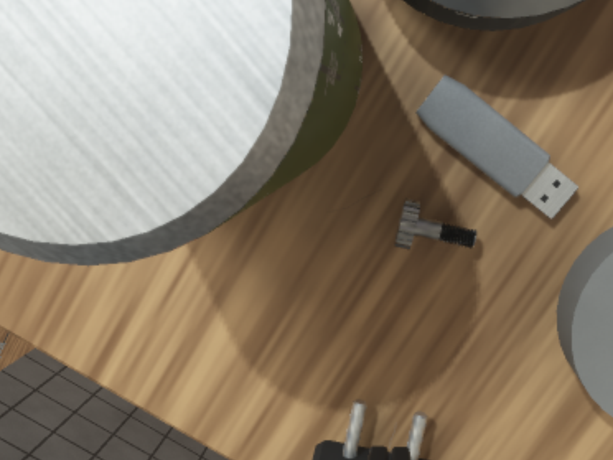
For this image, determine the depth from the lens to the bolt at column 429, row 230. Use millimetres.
Close to 197 millimetres.
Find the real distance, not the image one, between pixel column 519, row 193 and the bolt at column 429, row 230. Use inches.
~1.1 inches
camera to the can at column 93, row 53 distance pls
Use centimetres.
Around 9.9 centimetres.
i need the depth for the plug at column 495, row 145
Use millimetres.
192 millimetres.
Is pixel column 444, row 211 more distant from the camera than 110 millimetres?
yep
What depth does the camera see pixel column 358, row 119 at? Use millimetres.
Its depth is about 204 millimetres.
